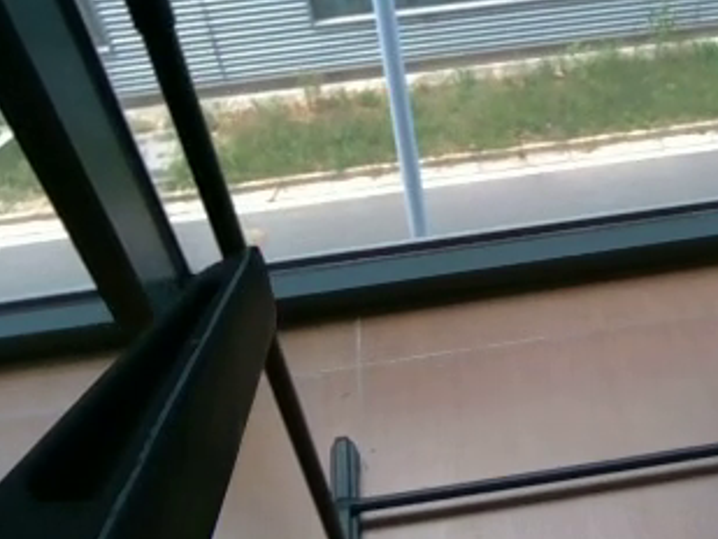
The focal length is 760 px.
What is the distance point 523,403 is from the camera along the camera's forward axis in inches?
43.83

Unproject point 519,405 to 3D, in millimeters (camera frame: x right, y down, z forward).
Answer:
(239, 203, 1111)

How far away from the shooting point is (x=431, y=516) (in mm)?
994

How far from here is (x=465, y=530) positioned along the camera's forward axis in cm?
97.1

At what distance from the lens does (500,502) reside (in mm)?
989

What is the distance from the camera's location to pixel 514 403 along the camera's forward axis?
3.661 ft

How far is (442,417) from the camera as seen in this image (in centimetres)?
111.8

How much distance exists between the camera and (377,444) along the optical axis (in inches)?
43.13

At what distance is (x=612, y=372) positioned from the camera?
3.700 feet

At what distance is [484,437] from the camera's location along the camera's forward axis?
1077 mm
